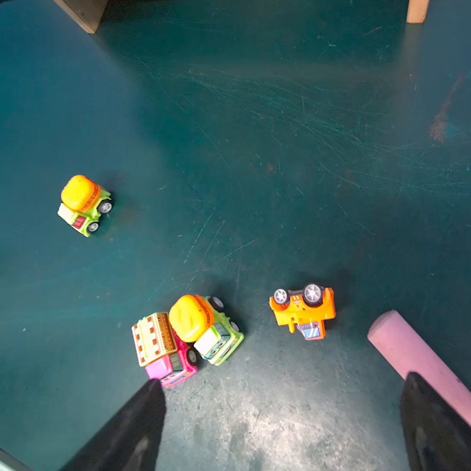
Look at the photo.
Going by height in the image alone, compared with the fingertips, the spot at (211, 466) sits lower.
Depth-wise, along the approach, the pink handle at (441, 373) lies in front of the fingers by 2.0 inches.
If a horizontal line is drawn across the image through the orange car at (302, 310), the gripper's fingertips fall below it.
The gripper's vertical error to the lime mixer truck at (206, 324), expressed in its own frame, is 2.5 inches down.
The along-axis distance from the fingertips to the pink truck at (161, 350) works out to 3.5 inches.
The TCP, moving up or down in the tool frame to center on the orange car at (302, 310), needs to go 1.8 inches down.
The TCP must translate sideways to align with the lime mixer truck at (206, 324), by 1.8 inches to the left.
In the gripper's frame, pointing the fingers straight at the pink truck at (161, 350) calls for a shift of 3.2 inches to the left and 3.2 inches down.
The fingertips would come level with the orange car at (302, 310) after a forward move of 3.5 inches.
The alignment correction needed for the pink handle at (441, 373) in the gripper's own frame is 3.9 inches to the right and 2.3 inches down.
